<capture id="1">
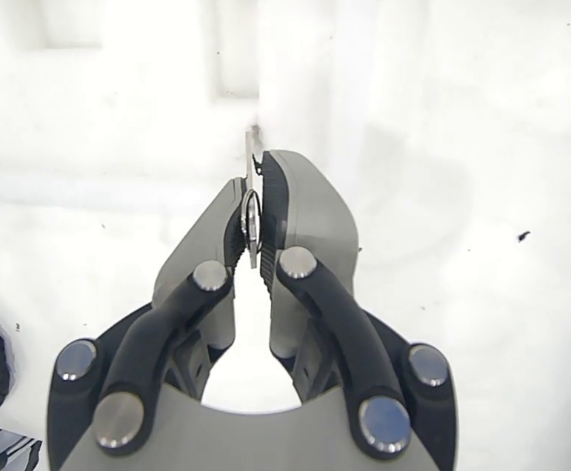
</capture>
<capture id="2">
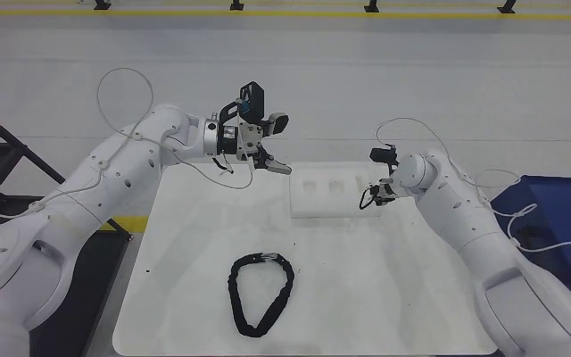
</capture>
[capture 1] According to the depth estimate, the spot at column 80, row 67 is 152 mm from the camera.
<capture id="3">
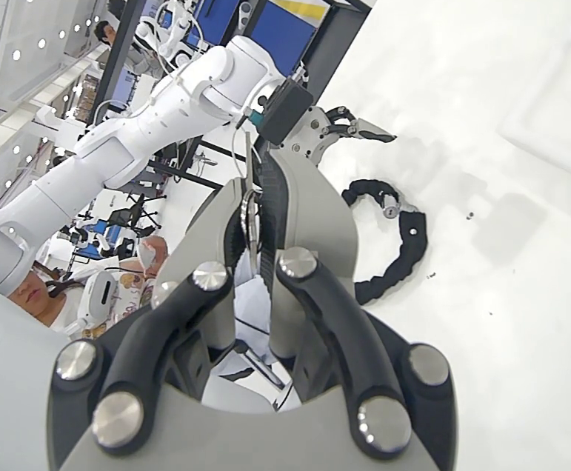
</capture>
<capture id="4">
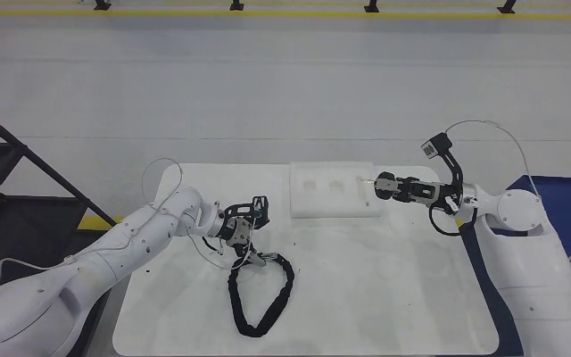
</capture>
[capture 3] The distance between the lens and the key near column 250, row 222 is 113 mm.
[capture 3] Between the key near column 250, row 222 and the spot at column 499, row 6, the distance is 512 mm.
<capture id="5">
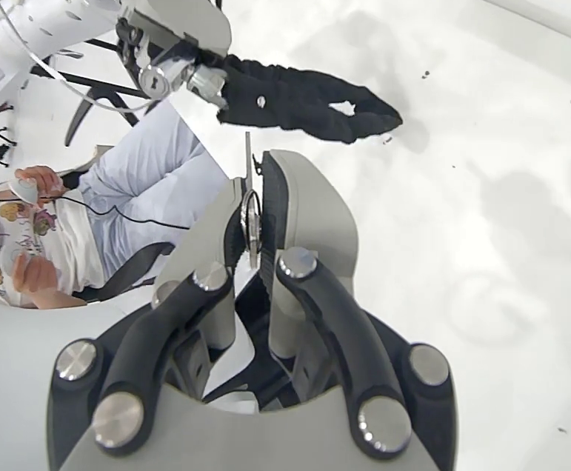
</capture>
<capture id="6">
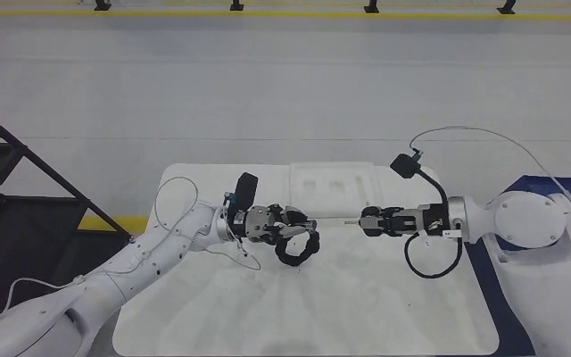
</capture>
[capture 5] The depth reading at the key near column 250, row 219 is 113 mm.
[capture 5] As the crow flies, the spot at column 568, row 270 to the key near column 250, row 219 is 333 mm.
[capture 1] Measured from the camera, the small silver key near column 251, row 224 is 111 mm away.
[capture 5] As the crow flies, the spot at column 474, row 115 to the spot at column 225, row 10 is 466 mm.
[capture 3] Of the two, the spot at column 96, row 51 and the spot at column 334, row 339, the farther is the spot at column 96, row 51.
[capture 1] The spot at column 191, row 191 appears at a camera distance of 181 mm.
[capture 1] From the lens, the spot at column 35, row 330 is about 323 mm away.
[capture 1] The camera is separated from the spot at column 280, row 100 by 152 mm.
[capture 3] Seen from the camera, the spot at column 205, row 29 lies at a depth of 1896 mm.
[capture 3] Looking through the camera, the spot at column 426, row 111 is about 496 mm away.
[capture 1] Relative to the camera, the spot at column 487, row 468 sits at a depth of 341 mm.
